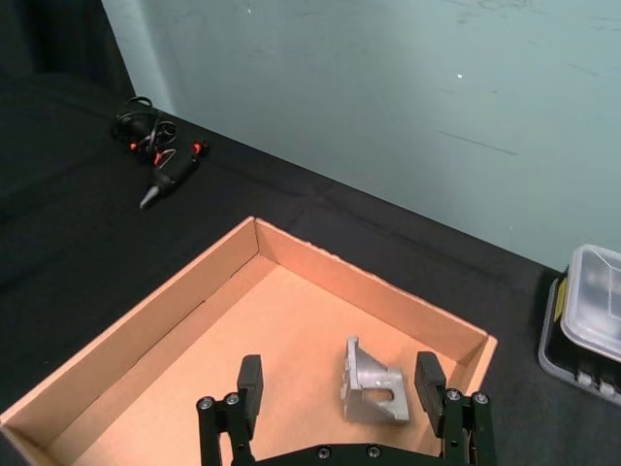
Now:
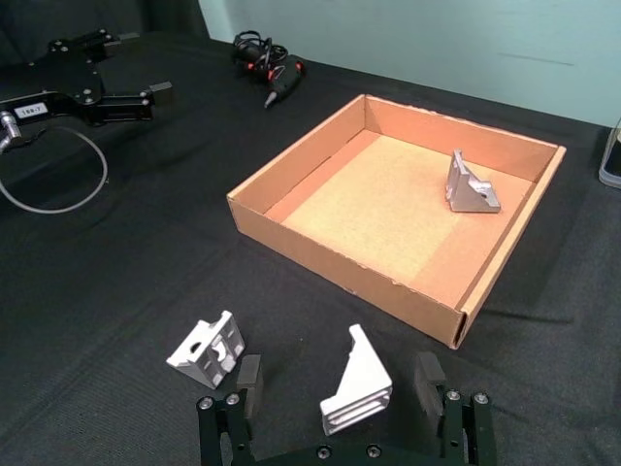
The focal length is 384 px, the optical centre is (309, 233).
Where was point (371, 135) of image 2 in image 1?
[265, 264]
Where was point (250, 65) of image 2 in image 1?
[133, 145]
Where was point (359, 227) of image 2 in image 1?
hidden
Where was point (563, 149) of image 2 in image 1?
[494, 340]
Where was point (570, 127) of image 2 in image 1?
[507, 266]
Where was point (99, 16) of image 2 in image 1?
out of view
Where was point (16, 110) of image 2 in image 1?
out of view
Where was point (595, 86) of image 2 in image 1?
[538, 178]
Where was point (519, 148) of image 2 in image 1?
[440, 323]
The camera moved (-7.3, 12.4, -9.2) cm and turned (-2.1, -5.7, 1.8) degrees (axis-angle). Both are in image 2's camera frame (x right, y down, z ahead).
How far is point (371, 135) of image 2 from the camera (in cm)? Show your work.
Match in image 1: (265, 264)
Lens distortion: small
Without the rotation = (265, 264) rotated by (2.1, 5.7, -1.8) degrees = (304, 250)
Disparity in y = 250 − 135 = 115 px
Pixels from centre = 250 − 233 = 17 px
Depth = (focal length × move down − pixels from centre × move ahead) ÷ disparity = (384 × 12.4 − 17 × (-9.2)) ÷ 115 = (4761.6 − (-156.4)) ÷ 115 = 4918 ÷ 115 = 42.8 cm
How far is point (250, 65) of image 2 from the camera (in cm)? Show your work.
Match in image 1: (133, 145)
Lens distortion: small
Without the rotation = (133, 145) rotated by (2.1, 5.7, -1.8) degrees = (173, 139)
Disparity in x = 173 − 250 = -77 px
Pixels from centre = 173 − 309 = -136 px
Depth = (focal length × move right − pixels from centre × move ahead) ÷ disparity = (384 × (-7.3) − (-136) × (-9.2)) ÷ (-77) = (-2803.2 − 1251.2) ÷ (-77) = -4054.4 ÷ (-77) = 52.7 cm
